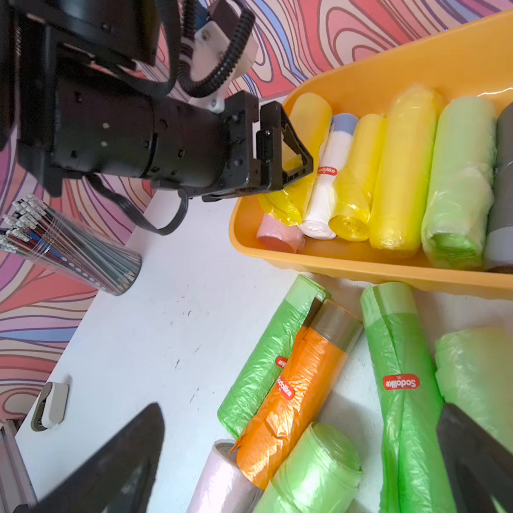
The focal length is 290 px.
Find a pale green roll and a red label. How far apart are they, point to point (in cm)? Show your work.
Pale green roll: pixel (460, 196), depth ≈ 22.1 cm
Red label: pixel (400, 381), depth ≈ 20.3 cm
Difference in the image plane ≈ 13.6 cm
Depth difference = 22.1 - 20.3 = 1.8 cm
Straight-line distance = √(difference in the image plane² + depth difference²) = √(13.6² + 1.8²) = 13.7 cm
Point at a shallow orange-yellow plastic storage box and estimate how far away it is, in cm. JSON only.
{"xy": [511, 56], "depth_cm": 27.7}
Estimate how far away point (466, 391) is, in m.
0.177
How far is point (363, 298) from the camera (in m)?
0.248
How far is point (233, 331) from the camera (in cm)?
35.7
